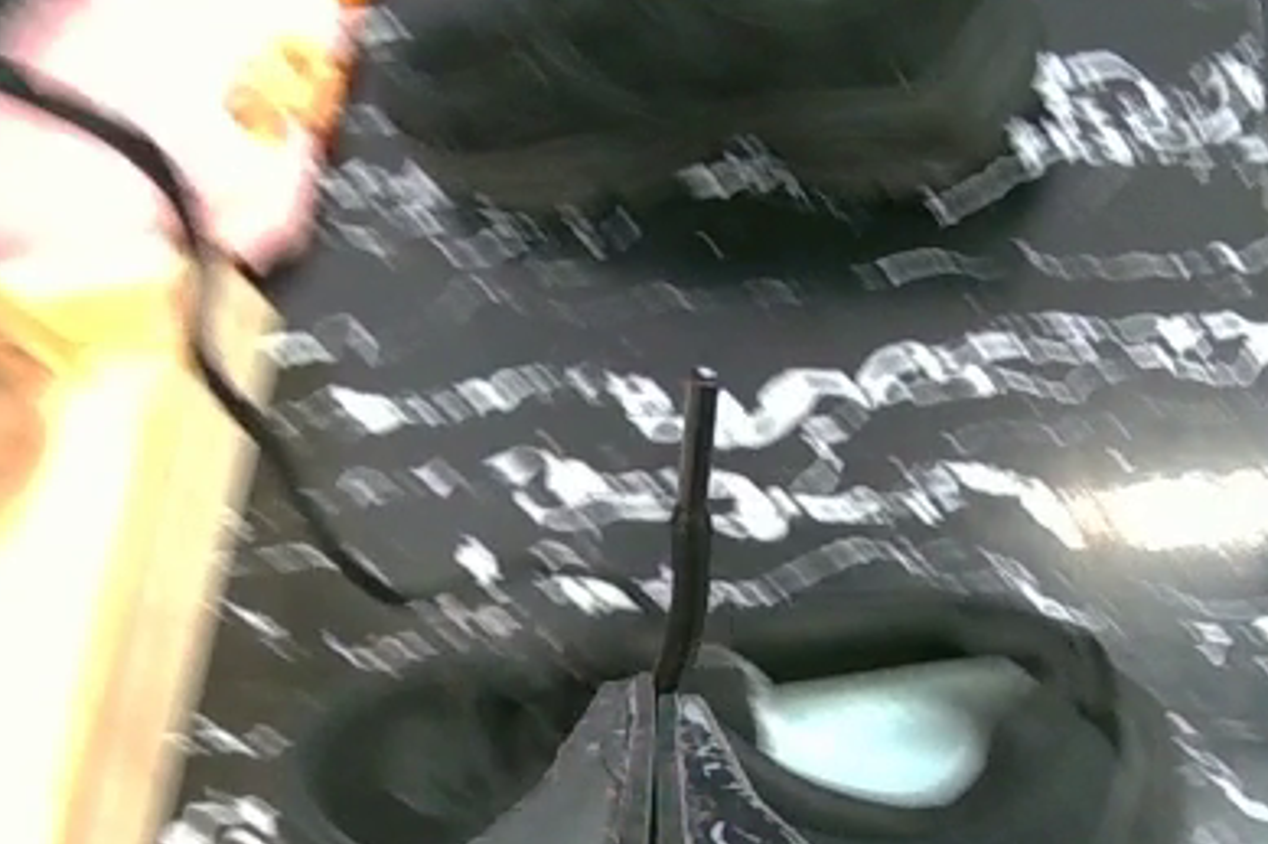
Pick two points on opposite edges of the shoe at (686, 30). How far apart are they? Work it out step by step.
Physical span ≈ 26.8 cm
Edge pixels: (390, 46), (1038, 13)
Span in the image = √((1038 − 390)² + (46 − 13)²) = 649 px
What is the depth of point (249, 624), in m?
0.51
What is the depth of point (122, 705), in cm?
47.5
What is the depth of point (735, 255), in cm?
51.8
